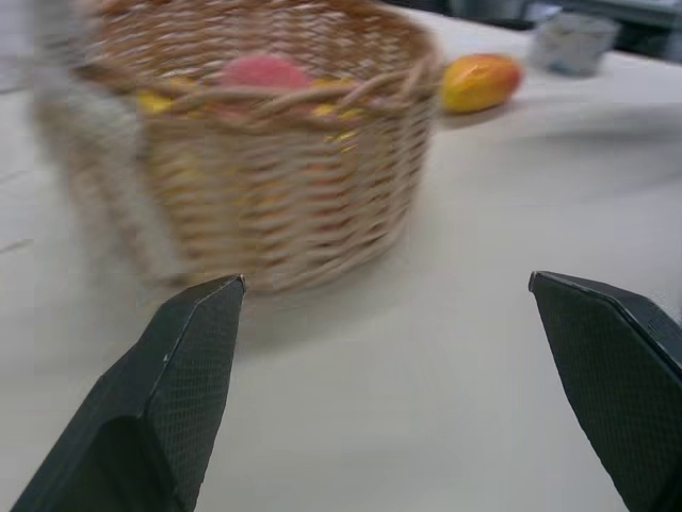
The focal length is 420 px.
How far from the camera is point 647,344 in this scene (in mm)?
65

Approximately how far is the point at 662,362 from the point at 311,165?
127mm

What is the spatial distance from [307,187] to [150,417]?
0.400 feet

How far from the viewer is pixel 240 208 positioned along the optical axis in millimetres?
175

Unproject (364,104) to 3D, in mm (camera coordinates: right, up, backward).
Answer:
(9, 57, -155)

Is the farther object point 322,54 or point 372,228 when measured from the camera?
point 322,54

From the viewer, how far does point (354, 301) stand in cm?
21.7

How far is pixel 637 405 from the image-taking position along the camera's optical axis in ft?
0.215

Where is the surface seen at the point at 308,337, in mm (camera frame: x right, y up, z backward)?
(-15, -38, -200)

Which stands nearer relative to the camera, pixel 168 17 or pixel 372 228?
pixel 372 228

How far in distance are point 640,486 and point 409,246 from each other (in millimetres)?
187

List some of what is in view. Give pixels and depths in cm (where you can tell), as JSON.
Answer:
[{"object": "pink fruit", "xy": [263, 70]}, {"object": "pale table", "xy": [447, 374]}, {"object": "wicker basket", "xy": [289, 203], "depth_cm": 17.1}, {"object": "orange-yellow mango", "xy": [478, 82], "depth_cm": 39.9}]

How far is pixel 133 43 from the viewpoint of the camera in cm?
27.0

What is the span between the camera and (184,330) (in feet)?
0.225

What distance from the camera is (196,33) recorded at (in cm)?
28.1

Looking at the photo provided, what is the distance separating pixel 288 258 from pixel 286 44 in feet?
0.639

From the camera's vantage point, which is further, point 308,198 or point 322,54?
point 322,54

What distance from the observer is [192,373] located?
6.8 centimetres
